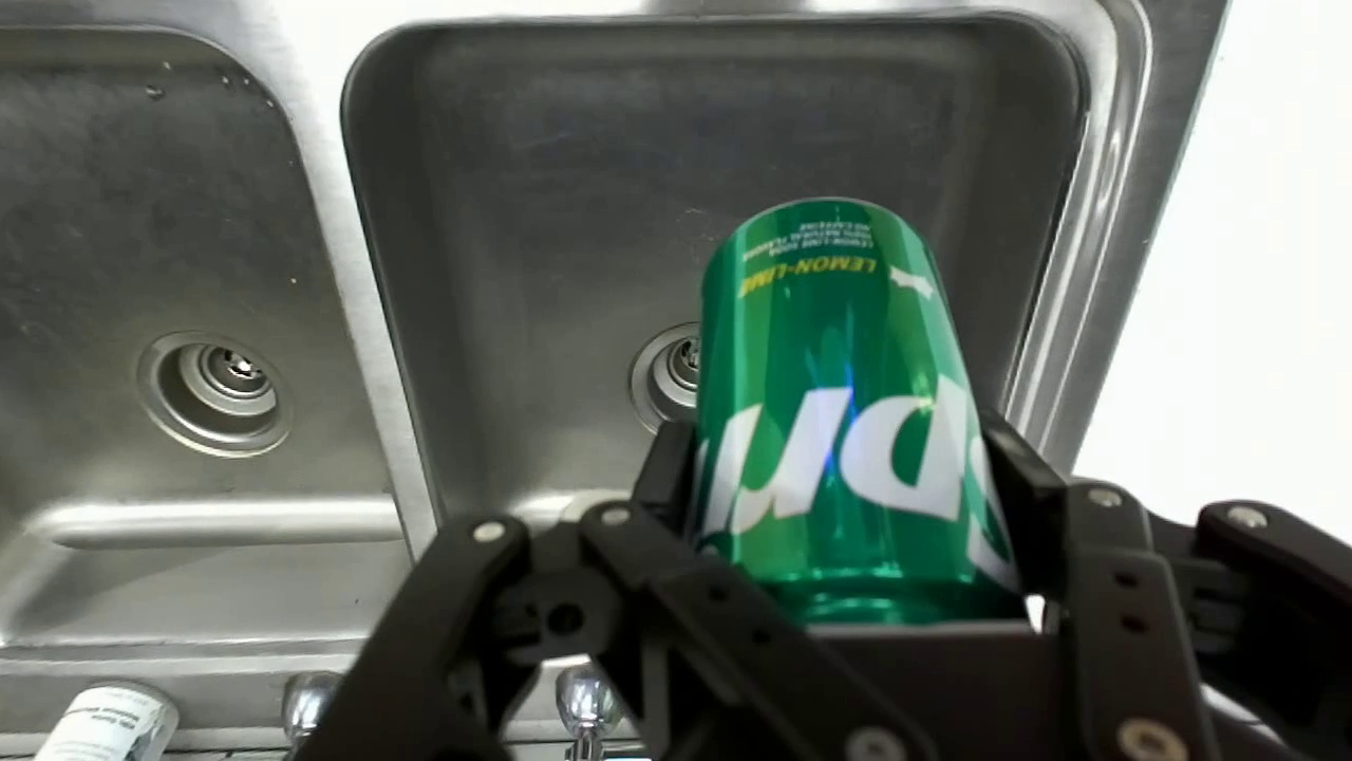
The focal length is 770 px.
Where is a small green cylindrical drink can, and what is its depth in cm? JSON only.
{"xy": [847, 503], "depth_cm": 12.3}
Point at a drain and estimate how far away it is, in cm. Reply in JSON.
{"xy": [204, 378], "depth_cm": 62.1}
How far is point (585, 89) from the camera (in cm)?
47.5
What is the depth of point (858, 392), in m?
0.135
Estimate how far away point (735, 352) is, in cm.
15.3
